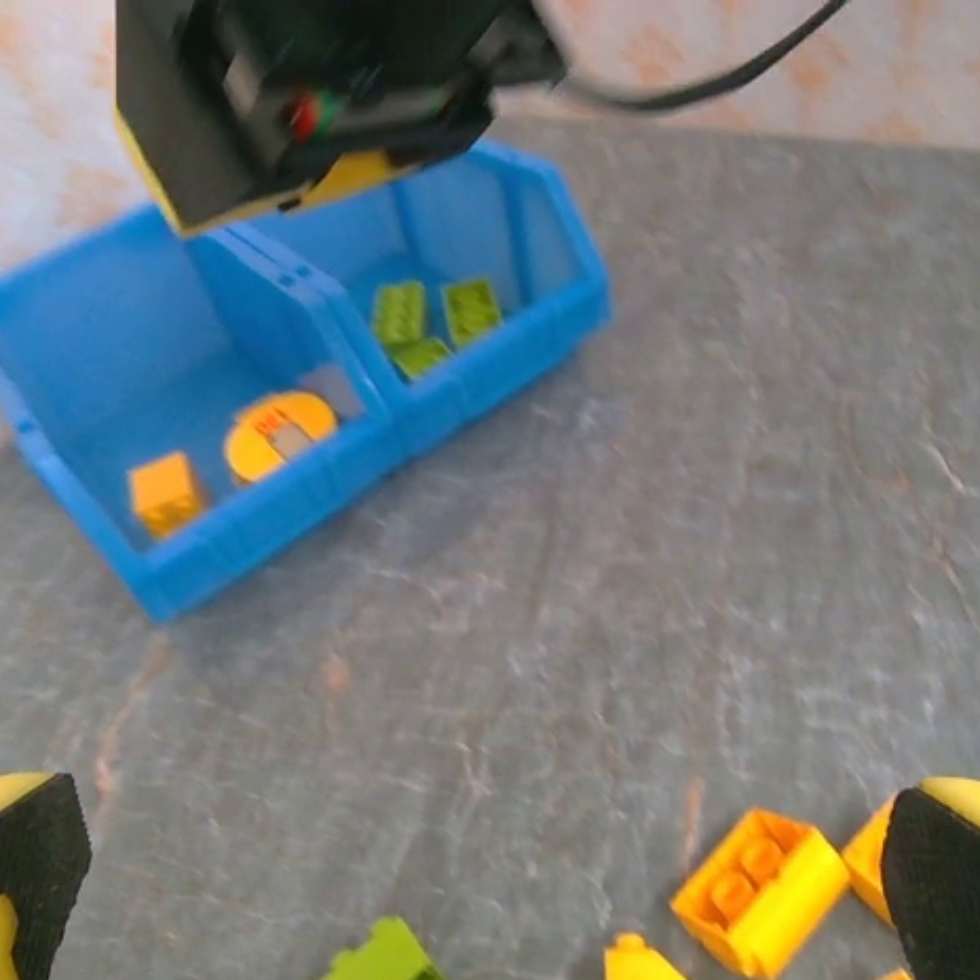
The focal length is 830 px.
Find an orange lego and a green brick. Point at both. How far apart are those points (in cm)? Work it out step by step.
Orange lego: pixel (774, 877), depth: about 26.4 cm
Green brick: pixel (398, 305), depth: about 55.0 cm
Offset across the image: about 29.2 cm
Depth offset = 55.0 - 26.4 = 28.6 cm
Distance = sqrt(offset across the image^2 + depth offset^2) = sqrt(29.2^2 + 28.6^2) = 40.9 cm
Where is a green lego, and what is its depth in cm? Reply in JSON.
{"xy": [389, 976], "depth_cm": 26.8}
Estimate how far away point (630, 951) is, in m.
0.26
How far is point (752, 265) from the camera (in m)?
0.55
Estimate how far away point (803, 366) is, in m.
0.47
